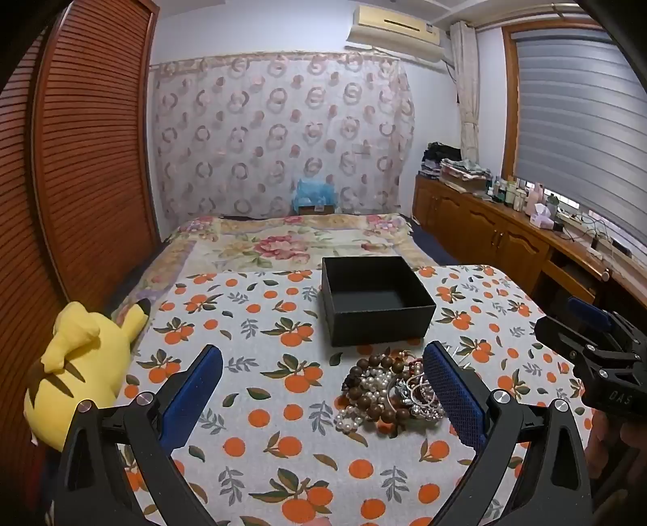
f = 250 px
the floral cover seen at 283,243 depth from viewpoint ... 4.0 feet.
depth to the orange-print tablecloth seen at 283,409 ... 0.7 feet.
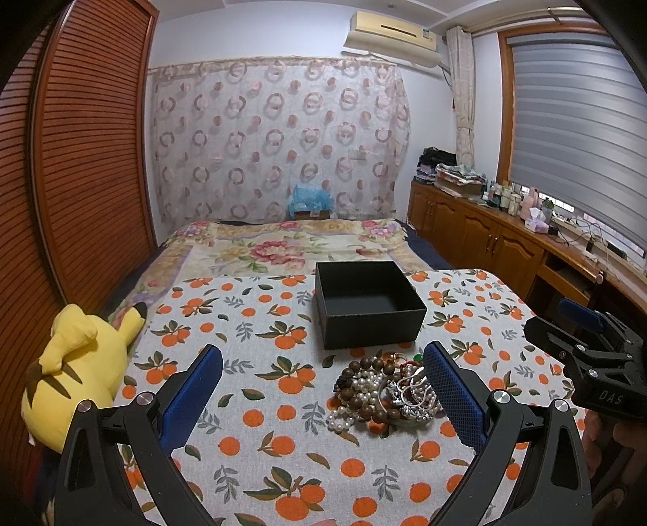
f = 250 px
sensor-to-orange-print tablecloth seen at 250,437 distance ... 0.6 feet.
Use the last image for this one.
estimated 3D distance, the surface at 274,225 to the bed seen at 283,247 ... 0.9 feet.
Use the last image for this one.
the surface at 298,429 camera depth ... 0.7 feet.
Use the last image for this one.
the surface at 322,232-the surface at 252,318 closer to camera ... The surface at 252,318.
